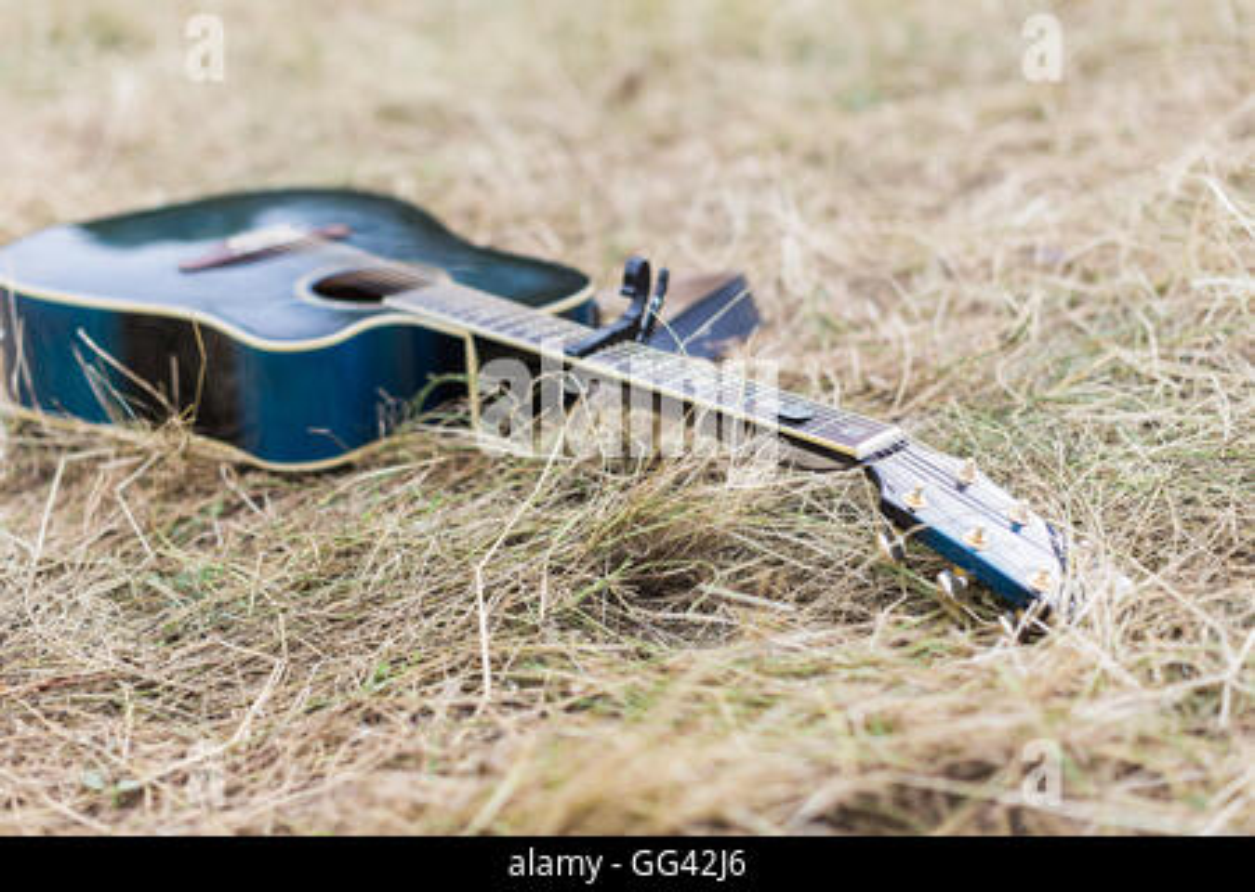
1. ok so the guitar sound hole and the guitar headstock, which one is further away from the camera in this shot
The guitar sound hole is the more distant one.
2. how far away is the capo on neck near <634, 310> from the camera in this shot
1.52 metres, roughly.
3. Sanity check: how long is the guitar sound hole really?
Looks like 0.10 metres.
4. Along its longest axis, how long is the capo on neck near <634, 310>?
Best guess, 0.09 metres.
